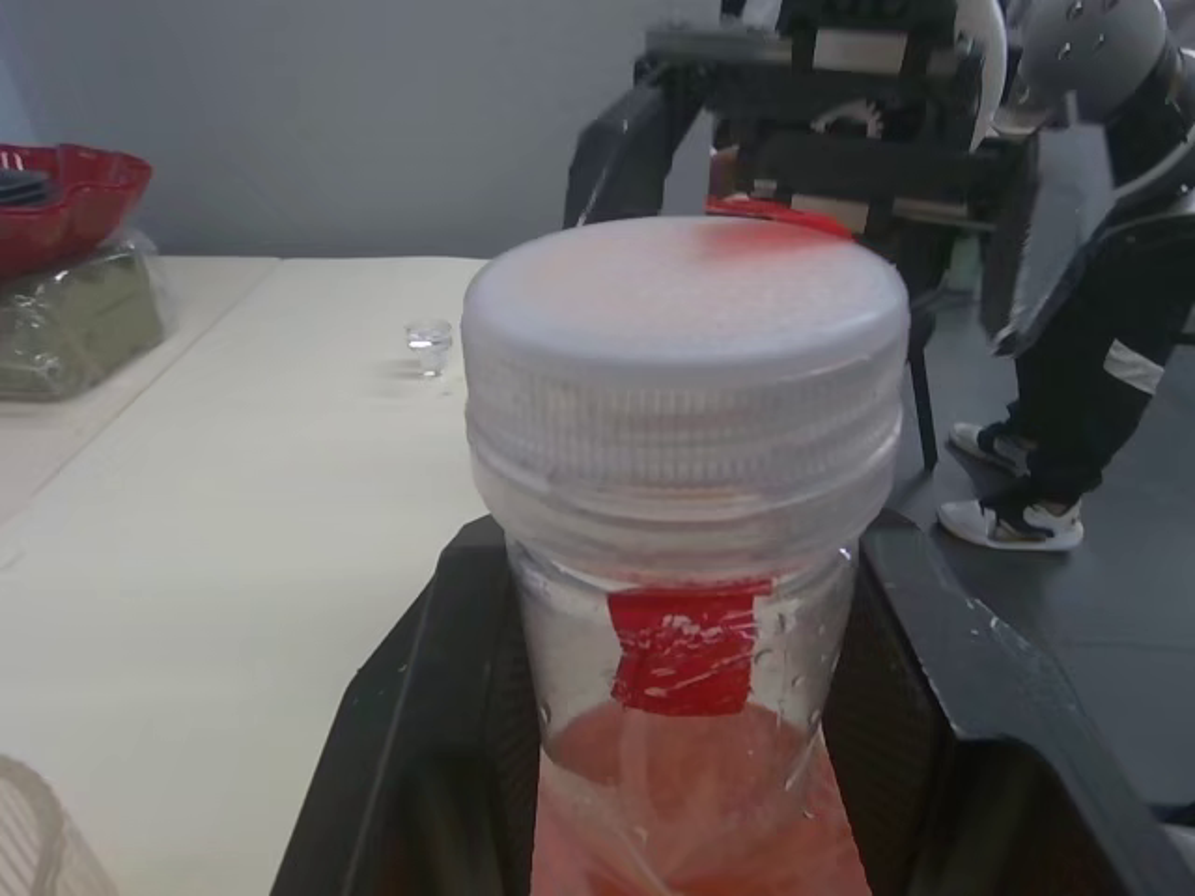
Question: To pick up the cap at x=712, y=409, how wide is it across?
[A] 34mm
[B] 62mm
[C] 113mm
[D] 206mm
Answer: [A]

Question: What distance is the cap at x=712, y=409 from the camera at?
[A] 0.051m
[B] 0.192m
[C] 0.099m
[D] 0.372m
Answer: [A]

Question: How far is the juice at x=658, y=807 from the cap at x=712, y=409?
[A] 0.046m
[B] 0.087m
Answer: [A]

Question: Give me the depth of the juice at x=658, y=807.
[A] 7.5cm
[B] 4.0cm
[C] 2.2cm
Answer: [A]

